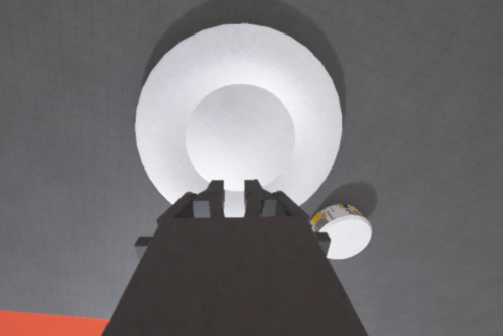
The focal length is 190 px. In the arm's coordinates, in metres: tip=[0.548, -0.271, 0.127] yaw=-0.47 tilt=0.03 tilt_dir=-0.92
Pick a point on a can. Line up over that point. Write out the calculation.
Can: pixel (343, 229)
Spot straight below the gripper: (232, 143)
Error right in the image ≈ 0.155 m
Error up in the image ≈ -0.118 m
Image right, in the arm's axes = (cos(yaw), sin(yaw)) = (cos(-0.47), sin(-0.47)) = (0.892, -0.453)
Image up, in the arm's axes = (-sin(yaw), cos(yaw)) = (0.453, 0.892)
Move = error right × image right + error up × image up = 0.155 × (0.892, -0.453) + (-0.118) × (0.453, 0.892) = (0.085, -0.175) m
Goal = tip + move = (0.548, -0.271) + (0.085, -0.175) = (0.633, -0.446) m
Distance to move = √(0.085² + (-0.175)²) = 0.195 m
Lined up before the move (within 0.02 m)? 0.195 ≥ 0.02, so no
